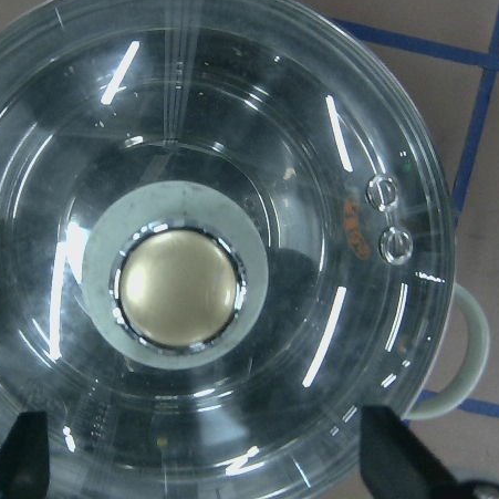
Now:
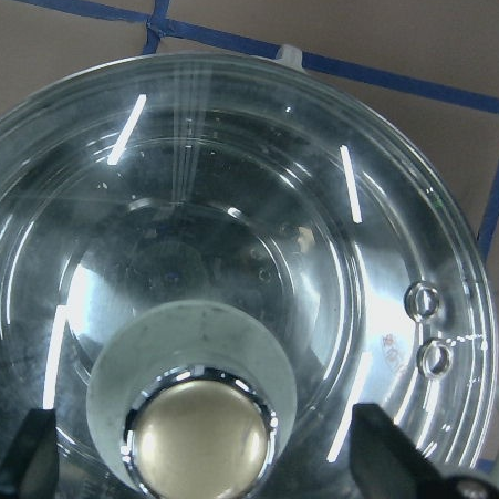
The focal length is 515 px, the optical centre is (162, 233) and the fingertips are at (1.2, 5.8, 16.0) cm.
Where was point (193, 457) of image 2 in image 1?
[171, 295]
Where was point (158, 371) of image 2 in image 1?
[143, 225]
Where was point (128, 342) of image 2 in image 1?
[117, 217]
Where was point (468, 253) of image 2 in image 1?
[423, 148]
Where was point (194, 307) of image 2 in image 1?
[175, 186]
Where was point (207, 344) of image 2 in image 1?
[186, 216]
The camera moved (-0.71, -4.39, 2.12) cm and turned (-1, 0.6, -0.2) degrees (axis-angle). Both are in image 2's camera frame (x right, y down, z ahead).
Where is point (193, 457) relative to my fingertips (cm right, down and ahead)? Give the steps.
Match in image 1: (171, 295)
Lens distortion: small
With the camera's turn undone = (171, 295) rotated by (1, -0.6, 0.2) degrees = (165, 286)
Shift in y = 286 - 457 = -171 px
Pixels from centre = 286 - 233 = 53 px
Depth = (focal length · move down - pixels from centre · move ahead) / shift = (515 · (-4.39) - 53 · 2.12) / (-171) = (-2260.85 - 112.36) / (-171) = -2373.21 / (-171) = 13.9 cm
Right of the camera = (x - centre x) · depth / focal length = (193 - 162) · 13.9 / 515 = 0.8 cm
Down from the camera = (y - centre y) · depth / focal length = (457 - 233) · 13.9 / 515 = 6.0 cm
From the fingertips = (right, down, depth) - fingertips = (0.8, 6.0, 13.9) - (1.2, 5.8, 16.0) = (-0.4, 0.2, -2.1) cm
Would closing now pinch that exact spot? yes
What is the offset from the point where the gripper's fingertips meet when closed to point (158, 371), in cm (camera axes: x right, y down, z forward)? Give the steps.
Match in image 1: (143, 225)
Lens distortion: small
With the camera's turn undone = (143, 225) rotated by (1, -0.6, 0.2) degrees = (138, 216)
Shift in y = 216 - 371 = -155 px
Pixels from centre = 216 - 233 = -17 px
Depth = (focal length · move down - pixels from centre · move ahead) / shift = (515 · (-4.39) - (-17) · 2.12) / (-155) = (-2260.85 - (-36.04)) / (-155) = -2224.81 / (-155) = 14.4 cm
Right of the camera = (x - centre x) · depth / focal length = (158 - 162) · 14.4 / 515 = -0.1 cm
Down from the camera = (y - centre y) · depth / focal length = (371 - 233) · 14.4 / 515 = 3.9 cm
From the fingertips = (right, down, depth) - fingertips = (-0.1, 3.9, 14.4) - (1.2, 5.8, 16.0) = (-1.3, -1.9, -1.6) cm
Would closing now pinch that exact spot? no
